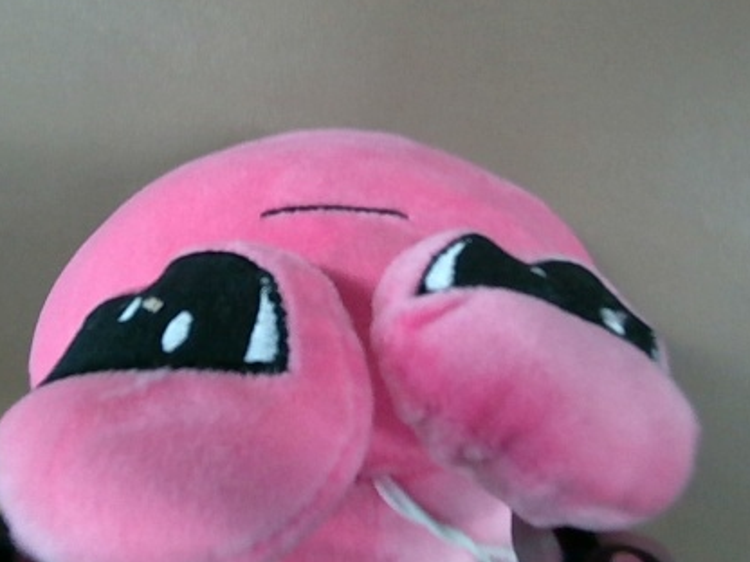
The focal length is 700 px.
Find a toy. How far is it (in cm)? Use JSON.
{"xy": [327, 334], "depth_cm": 11.0}
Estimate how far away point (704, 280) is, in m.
0.291
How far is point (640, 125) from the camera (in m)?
0.288
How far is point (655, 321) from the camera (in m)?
0.293
